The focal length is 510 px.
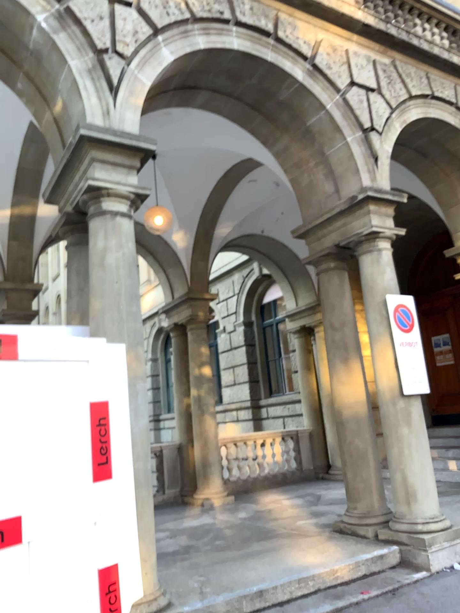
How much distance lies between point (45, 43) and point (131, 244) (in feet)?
6.06

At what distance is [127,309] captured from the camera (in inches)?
150

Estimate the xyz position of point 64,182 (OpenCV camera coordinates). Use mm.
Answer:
(-1441, -1036, 4516)

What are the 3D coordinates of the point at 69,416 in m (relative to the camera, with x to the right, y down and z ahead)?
(-0.98, 0.72, 3.18)

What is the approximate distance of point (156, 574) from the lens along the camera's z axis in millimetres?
4199

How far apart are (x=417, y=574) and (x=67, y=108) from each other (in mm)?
5138

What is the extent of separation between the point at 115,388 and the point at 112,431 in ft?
0.93

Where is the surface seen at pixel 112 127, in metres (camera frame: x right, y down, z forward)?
(-0.92, -1.36, 4.05)

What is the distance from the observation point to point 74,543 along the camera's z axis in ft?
9.86

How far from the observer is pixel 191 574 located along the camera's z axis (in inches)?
168

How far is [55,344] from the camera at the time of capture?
10.4 feet

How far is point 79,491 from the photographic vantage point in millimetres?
3107

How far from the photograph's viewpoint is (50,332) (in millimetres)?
3176

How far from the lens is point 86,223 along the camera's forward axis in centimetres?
395

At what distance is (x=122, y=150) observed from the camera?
398cm

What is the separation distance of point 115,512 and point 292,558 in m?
2.06

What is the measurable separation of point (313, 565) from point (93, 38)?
4.76 meters
